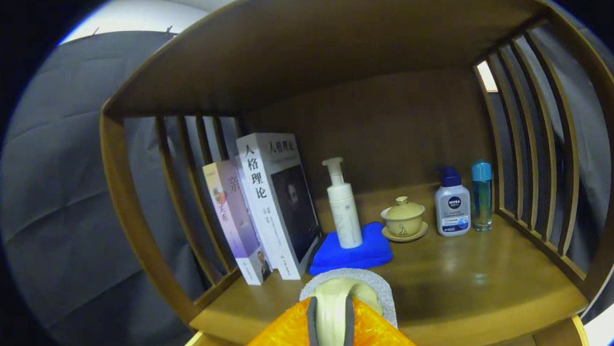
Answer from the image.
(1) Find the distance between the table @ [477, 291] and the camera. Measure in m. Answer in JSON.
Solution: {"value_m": 0.181}
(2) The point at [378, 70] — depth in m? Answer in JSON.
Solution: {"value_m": 0.392}
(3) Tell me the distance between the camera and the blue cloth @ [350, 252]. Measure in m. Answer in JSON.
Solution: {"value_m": 0.346}
